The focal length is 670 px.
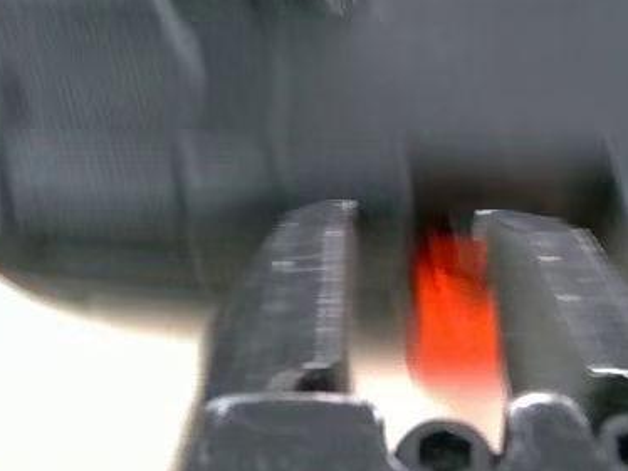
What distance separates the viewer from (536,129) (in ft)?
0.379

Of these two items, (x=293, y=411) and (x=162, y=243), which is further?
(x=162, y=243)

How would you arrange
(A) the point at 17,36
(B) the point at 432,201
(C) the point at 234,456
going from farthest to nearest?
(A) the point at 17,36, (B) the point at 432,201, (C) the point at 234,456

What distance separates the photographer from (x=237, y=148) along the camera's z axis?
0.400 ft

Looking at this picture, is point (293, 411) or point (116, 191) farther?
point (116, 191)

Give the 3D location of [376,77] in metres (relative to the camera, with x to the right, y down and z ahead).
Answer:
(0.012, -0.029, 0.122)

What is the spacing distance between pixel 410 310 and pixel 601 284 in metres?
0.048

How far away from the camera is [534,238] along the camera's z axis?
0.087 meters

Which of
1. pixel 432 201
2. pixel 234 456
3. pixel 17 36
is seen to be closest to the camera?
pixel 234 456

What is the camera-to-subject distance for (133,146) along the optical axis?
0.126 metres

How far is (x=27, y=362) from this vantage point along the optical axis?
162 millimetres

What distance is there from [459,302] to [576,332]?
45mm

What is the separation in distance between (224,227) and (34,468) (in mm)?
75

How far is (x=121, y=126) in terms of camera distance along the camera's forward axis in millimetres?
127

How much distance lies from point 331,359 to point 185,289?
0.238 ft

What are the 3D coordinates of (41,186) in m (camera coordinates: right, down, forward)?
(-0.049, -0.009, 0.124)

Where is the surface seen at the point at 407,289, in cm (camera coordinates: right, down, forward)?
(1.7, 1.0, 11.9)

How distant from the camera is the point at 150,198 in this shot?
12.2 cm

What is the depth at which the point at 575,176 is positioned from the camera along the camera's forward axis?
11.4cm

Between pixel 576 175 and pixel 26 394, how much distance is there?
0.129 meters

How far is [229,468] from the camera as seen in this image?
0.174 feet

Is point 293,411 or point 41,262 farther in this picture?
point 41,262

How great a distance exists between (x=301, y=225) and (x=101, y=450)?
0.285ft
